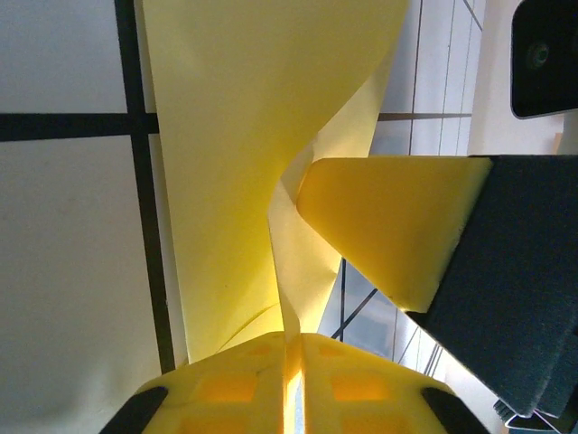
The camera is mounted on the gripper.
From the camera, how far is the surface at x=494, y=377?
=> about 7.2 centimeters
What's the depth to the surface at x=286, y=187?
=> about 9.5 centimeters
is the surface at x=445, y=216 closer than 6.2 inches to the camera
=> yes
